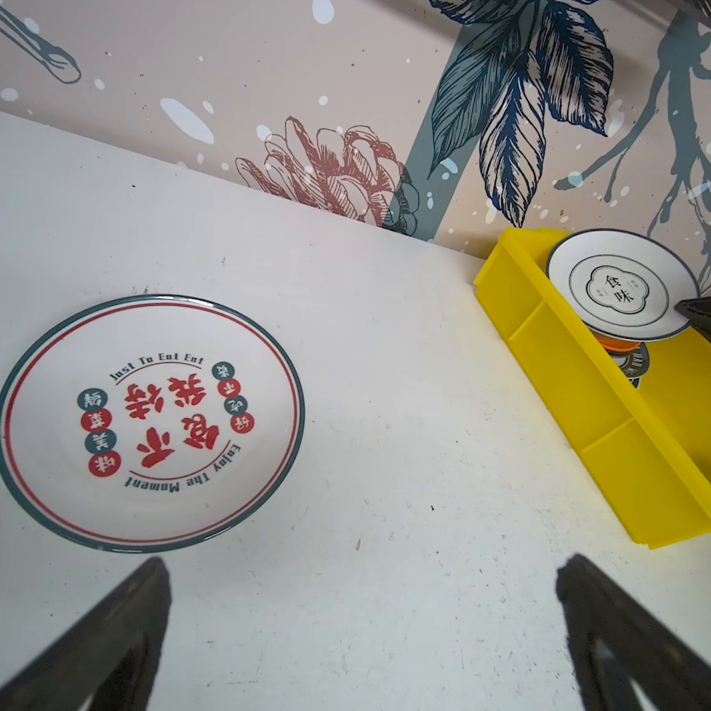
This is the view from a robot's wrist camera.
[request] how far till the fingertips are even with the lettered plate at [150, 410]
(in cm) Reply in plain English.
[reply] Moving straight along its axis, the tool tip reaches the level of the lettered plate at [150, 410] after 19 centimeters.
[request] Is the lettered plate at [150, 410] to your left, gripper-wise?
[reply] yes
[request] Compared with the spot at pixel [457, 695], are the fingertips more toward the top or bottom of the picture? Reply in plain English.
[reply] The fingertips are closer to the top edge than the spot at pixel [457, 695].
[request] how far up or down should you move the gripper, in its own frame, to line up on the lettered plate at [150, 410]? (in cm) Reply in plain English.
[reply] The gripper's vertical error to the lettered plate at [150, 410], expressed in its own frame, is 9 centimeters down.
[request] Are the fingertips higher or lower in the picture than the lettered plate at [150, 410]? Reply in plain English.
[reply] In the picture, the fingertips appear lower than the lettered plate at [150, 410].
